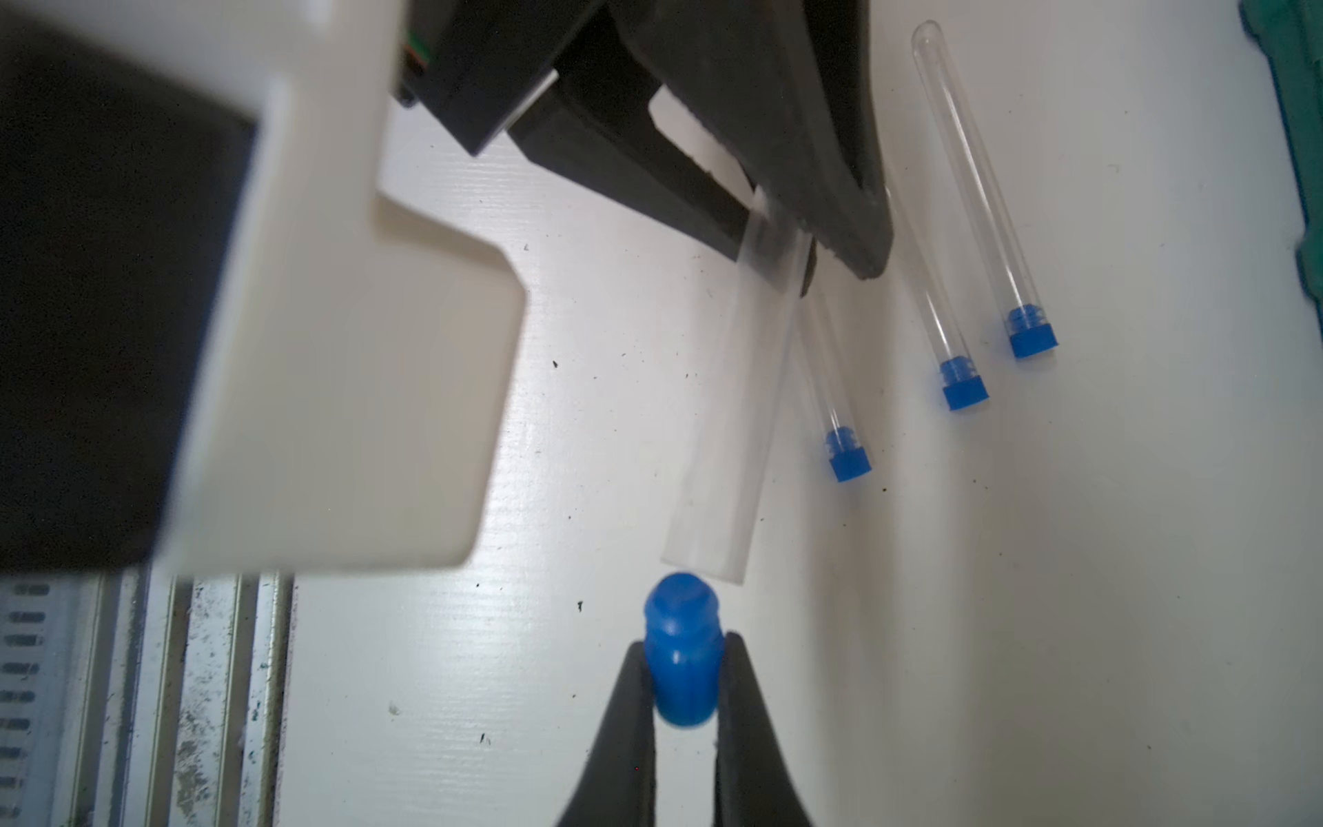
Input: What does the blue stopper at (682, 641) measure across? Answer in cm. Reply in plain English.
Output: To fit around the blue stopper at (682, 641), the fingers should spread 1.5 cm.
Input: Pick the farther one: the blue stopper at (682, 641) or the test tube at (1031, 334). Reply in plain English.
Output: For the blue stopper at (682, 641) versus the test tube at (1031, 334), the deeper object is the test tube.
